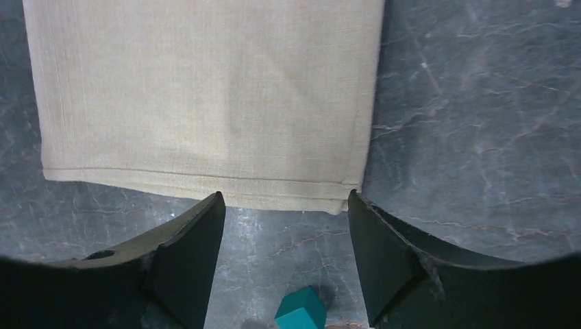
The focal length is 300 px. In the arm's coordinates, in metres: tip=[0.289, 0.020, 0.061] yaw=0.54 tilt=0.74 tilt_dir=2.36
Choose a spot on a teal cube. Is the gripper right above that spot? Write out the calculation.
Teal cube: pixel (301, 313)
Going straight down, the gripper lands at: (304, 176)
Gap right in the picture ≈ 0.003 m
Gap up in the picture ≈ -0.089 m
Picture right, in the arm's axes = (cos(yaw), sin(yaw)) = (cos(0.54), sin(0.54)) = (0.858, 0.514)
Picture up, in the arm's axes = (-sin(yaw), cos(yaw)) = (-0.514, 0.858)
Move = gap right × picture right + gap up × picture up = 0.003 × (0.858, 0.514) + (-0.089) × (-0.514, 0.858) = (0.048, -0.075) m
Goal = tip + move = (0.289, 0.020) + (0.048, -0.075) = (0.337, -0.055) m
Distance to move = √(0.048² + (-0.075)²) = 0.089 m
Lined up (within 0.02 m)? 0.089 ≥ 0.02, so no
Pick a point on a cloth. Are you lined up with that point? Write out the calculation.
Cloth: pixel (204, 96)
Going straight down, the gripper lands at: (304, 176)
Gap right in the picture ≈ -0.071 m
Gap up in the picture ≈ 0.054 m
Picture right, in the arm's axes = (cos(yaw), sin(yaw)) = (cos(0.54), sin(0.54)) = (0.858, 0.514)
Picture up, in the arm's axes = (-sin(yaw), cos(yaw)) = (-0.514, 0.858)
Move = gap right × picture right + gap up × picture up = -0.071 × (0.858, 0.514) + 0.054 × (-0.514, 0.858) = (-0.089, 0.010) m
Goal = tip + move = (0.289, 0.020) + (-0.089, 0.010) = (0.200, 0.030) m
Distance to move = √((-0.089)² + 0.010²) = 0.090 m
Lined up (within 0.02 m)? 0.090 ≥ 0.02, so no
